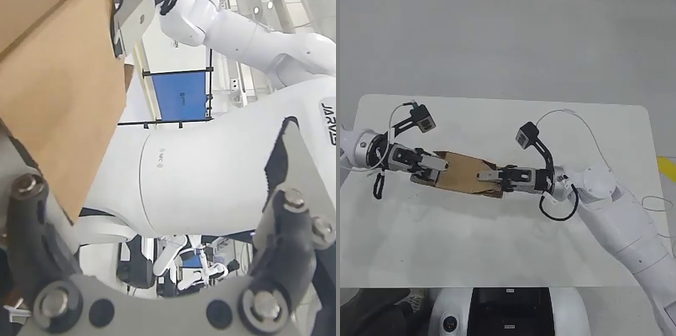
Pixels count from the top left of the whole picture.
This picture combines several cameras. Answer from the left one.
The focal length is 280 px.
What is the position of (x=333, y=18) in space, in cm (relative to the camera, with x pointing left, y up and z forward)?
(-303.7, 269.0, 459.5)

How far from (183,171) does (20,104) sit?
409 millimetres

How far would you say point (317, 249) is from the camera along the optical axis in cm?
8.4

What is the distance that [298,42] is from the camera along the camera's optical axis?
50.1 cm

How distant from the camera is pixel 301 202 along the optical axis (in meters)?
0.085

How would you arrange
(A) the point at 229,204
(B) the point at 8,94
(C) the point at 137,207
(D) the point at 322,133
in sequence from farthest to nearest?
(C) the point at 137,207
(A) the point at 229,204
(D) the point at 322,133
(B) the point at 8,94

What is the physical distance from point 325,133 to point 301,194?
338 millimetres

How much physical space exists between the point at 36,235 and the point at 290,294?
64 millimetres

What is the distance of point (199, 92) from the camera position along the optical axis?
441.3cm

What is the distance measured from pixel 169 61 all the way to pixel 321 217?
4.330 m

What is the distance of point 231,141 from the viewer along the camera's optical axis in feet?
1.531

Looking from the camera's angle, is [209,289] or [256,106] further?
[256,106]

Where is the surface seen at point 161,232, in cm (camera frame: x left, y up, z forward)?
(1.3, -11.9, 54.3)

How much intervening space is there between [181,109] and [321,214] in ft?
15.691

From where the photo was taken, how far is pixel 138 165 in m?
0.519

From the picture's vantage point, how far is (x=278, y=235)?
0.079 metres

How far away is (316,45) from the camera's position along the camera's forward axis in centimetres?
49.3

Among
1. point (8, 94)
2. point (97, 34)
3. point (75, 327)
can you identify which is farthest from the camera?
point (97, 34)

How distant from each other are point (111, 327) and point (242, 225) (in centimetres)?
44.4

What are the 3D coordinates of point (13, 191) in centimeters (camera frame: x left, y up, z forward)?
(4.3, -0.7, 7.8)

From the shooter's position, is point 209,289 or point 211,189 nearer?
point 209,289

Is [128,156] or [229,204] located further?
[128,156]

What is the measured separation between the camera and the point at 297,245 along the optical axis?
3.06 inches
